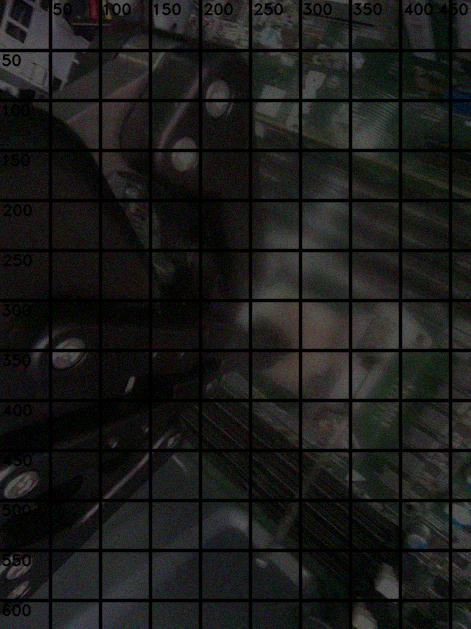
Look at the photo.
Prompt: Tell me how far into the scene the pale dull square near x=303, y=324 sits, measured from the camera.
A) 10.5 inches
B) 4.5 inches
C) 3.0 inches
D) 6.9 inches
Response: D

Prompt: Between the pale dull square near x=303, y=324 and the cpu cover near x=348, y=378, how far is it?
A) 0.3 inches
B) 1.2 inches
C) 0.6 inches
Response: B

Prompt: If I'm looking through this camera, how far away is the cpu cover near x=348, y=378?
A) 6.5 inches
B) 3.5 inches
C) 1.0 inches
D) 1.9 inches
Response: A

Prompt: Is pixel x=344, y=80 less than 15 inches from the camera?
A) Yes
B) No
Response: A

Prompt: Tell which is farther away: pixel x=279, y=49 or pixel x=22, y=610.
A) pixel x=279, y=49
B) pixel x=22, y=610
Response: A

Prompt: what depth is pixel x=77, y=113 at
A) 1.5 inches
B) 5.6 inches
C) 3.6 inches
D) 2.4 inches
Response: D

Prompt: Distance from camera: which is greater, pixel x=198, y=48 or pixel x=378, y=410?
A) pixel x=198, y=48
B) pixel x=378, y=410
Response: B

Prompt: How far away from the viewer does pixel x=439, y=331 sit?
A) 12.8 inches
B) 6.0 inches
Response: B

